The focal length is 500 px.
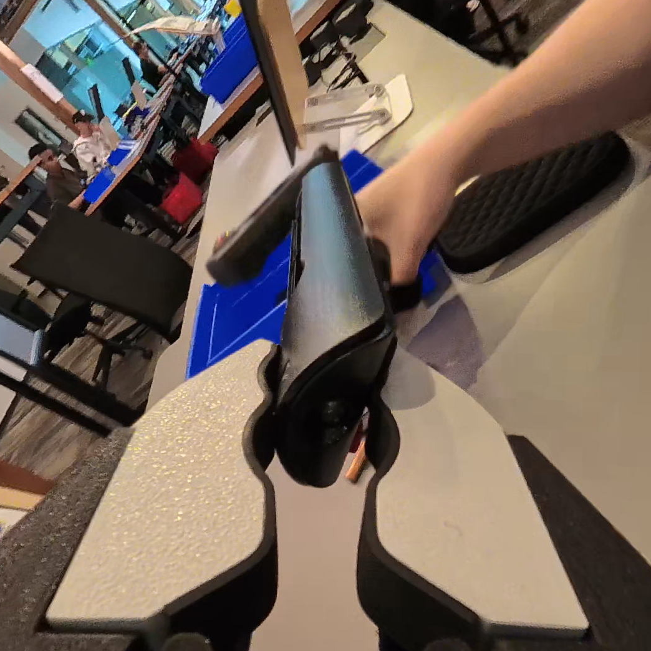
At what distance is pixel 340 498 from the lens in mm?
434

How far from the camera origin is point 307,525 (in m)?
0.440

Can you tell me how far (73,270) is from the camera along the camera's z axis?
1.450 m

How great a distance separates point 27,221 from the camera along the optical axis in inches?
123.14

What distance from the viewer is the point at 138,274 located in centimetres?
160.5

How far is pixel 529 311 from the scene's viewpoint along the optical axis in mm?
429

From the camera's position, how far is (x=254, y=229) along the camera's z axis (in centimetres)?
33.8

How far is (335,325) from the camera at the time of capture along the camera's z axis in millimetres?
100

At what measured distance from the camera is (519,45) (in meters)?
2.459
